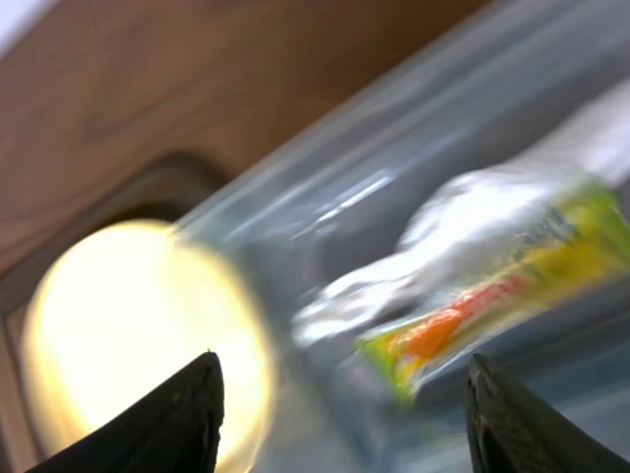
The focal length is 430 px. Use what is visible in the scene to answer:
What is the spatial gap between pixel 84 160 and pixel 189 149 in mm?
92

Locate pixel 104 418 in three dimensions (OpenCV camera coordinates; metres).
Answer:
(-0.150, 0.130, 0.312)

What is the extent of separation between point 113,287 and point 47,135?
131 millimetres

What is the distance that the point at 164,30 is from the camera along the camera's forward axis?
287mm

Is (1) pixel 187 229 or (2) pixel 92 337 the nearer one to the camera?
(1) pixel 187 229

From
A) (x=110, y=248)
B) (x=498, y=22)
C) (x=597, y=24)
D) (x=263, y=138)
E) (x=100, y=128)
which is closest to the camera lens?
(x=597, y=24)

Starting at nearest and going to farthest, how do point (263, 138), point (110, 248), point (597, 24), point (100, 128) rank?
point (597, 24) < point (263, 138) < point (110, 248) < point (100, 128)

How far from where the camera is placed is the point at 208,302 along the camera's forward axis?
0.276 meters

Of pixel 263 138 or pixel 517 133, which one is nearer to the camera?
pixel 517 133

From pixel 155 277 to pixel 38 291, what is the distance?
115 millimetres

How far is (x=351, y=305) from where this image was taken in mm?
211

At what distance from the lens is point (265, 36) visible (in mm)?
261

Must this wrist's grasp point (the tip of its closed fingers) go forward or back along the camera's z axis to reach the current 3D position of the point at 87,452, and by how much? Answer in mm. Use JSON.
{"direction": "back", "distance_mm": 35}

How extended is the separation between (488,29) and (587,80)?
0.181 ft

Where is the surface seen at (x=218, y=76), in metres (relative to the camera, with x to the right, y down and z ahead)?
(-0.061, -0.102, 0.274)

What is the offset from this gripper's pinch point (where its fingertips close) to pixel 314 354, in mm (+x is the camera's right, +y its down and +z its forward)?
(-5, 36, 162)

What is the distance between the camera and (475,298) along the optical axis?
7.95 inches

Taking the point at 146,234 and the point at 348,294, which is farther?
the point at 146,234

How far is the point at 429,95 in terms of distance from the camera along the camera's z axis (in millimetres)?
227

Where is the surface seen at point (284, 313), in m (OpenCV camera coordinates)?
(-0.018, 0.047, 0.263)

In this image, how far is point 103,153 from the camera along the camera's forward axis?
1.021 feet

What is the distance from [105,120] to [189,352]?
0.570 ft

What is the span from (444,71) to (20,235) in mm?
336

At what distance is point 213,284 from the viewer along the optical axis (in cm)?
27.0

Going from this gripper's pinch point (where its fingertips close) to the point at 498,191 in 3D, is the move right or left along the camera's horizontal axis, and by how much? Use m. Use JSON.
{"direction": "right", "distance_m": 0.082}

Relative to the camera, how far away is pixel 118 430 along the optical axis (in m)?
0.064

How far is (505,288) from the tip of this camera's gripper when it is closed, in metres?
0.137
